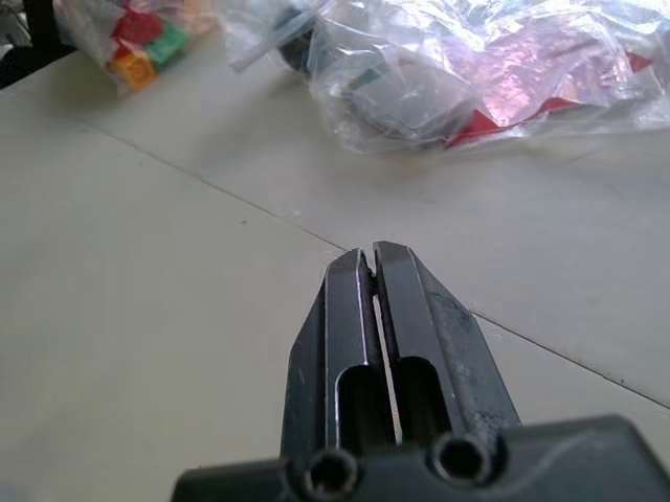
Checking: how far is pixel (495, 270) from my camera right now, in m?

0.191 meters

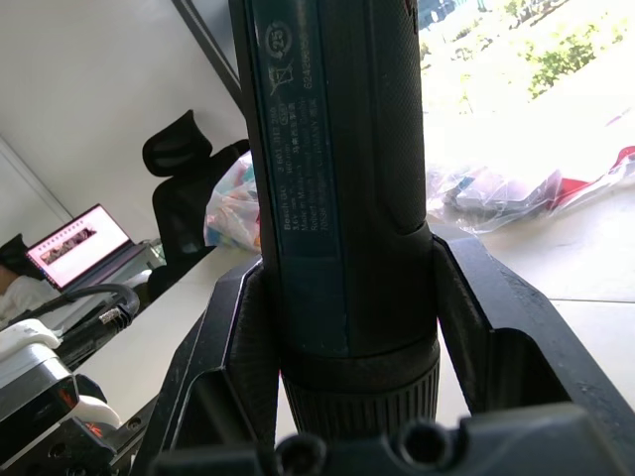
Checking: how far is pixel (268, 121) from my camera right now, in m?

0.069 meters

